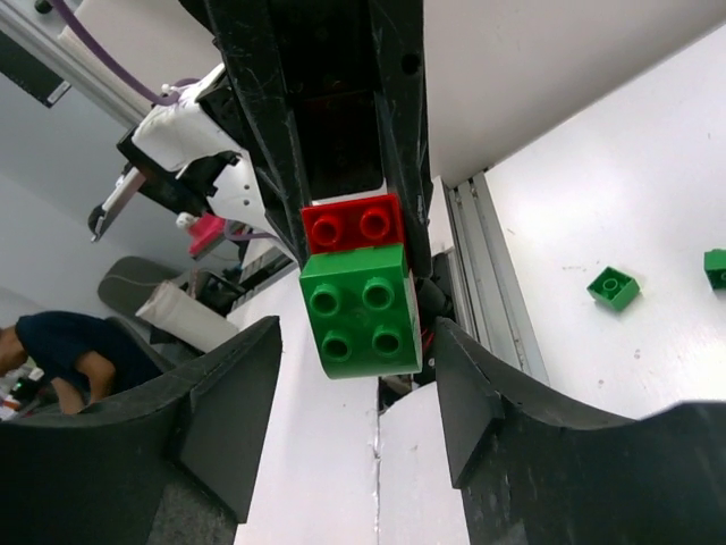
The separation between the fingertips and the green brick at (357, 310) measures 1.4cm.
